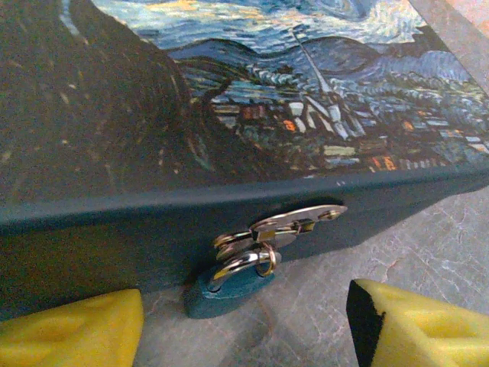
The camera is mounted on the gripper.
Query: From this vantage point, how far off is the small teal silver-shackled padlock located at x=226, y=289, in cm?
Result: I'd estimate 9.2 centimeters.
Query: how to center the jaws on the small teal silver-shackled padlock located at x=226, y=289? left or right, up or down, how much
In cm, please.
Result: I'd say 0.6 centimeters left and 0.3 centimeters up.
